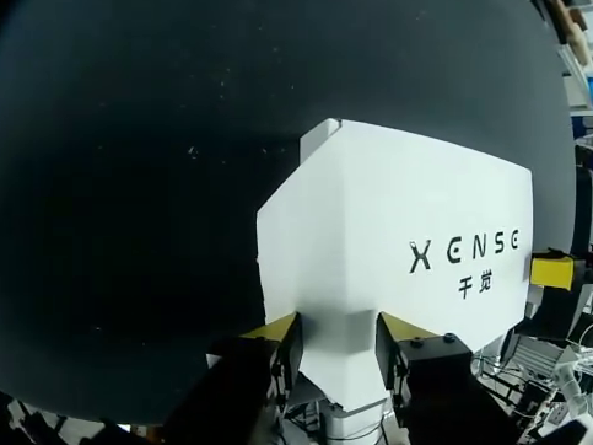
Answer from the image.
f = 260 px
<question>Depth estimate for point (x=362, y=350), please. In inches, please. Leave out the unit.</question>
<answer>4.3</answer>
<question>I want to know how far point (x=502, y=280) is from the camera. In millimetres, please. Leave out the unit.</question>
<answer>146</answer>
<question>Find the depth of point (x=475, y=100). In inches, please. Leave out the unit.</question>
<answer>6.9</answer>
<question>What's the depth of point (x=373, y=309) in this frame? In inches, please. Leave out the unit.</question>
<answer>4.3</answer>
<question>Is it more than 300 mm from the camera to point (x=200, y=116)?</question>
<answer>no</answer>
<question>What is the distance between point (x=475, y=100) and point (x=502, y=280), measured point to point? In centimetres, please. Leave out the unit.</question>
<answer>16.3</answer>
